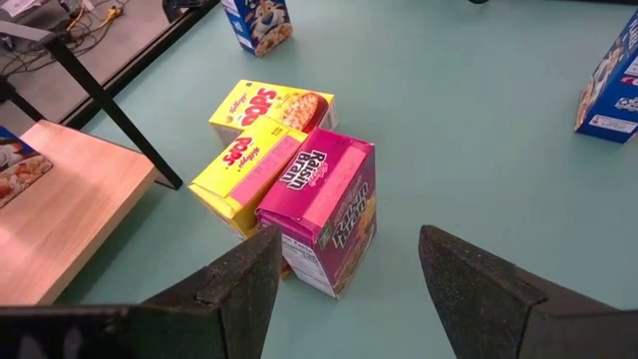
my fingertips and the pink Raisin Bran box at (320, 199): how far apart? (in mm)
70

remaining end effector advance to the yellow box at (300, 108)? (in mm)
246

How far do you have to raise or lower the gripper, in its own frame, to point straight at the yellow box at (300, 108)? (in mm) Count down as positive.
-13

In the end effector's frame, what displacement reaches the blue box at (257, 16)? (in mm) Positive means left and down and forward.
+98, -118, +384

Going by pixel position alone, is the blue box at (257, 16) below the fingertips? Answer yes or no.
No.

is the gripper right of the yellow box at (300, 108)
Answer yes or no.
Yes.

